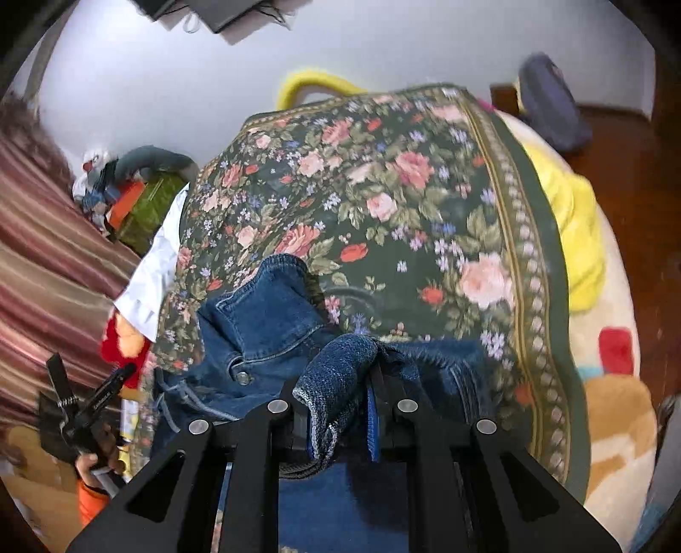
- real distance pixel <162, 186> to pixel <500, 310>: 69.3 in.
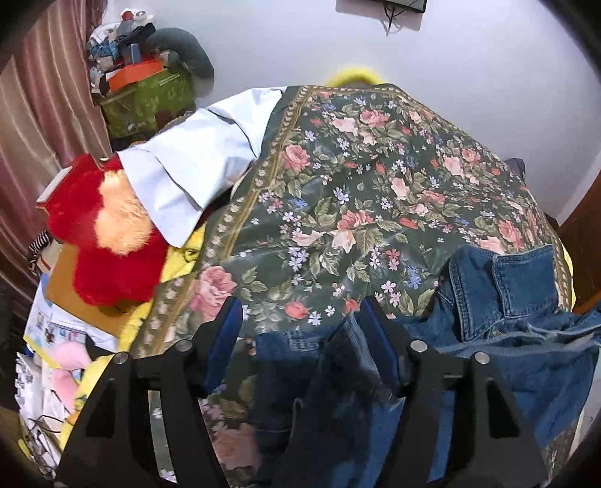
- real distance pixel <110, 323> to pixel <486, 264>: 21.5 in.
